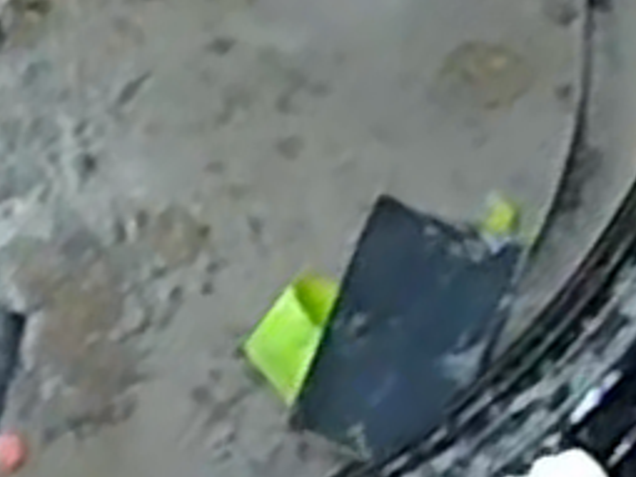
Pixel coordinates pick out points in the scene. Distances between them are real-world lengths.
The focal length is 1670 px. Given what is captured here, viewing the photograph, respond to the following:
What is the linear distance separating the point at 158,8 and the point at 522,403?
329 mm

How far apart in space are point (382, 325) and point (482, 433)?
230 millimetres

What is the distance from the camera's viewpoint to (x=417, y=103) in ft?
2.508

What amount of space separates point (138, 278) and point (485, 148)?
0.166 meters

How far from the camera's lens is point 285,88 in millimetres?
755

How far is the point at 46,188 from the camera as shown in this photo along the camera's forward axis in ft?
2.418

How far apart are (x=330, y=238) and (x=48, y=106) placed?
14.0 cm

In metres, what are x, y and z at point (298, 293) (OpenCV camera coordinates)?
(-0.009, 0.024, 0.726)

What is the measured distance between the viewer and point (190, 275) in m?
0.736

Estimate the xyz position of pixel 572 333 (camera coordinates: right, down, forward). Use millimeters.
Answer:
(74, 28, 503)

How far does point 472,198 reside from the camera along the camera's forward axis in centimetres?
75.3

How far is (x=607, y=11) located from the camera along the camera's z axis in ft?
2.466

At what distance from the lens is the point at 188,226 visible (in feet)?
2.430

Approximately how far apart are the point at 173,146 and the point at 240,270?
64mm

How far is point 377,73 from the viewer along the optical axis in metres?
0.766

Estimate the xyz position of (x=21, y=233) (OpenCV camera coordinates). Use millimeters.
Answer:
(-131, -2, 734)

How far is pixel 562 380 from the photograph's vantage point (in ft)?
1.624

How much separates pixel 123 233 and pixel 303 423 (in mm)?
115
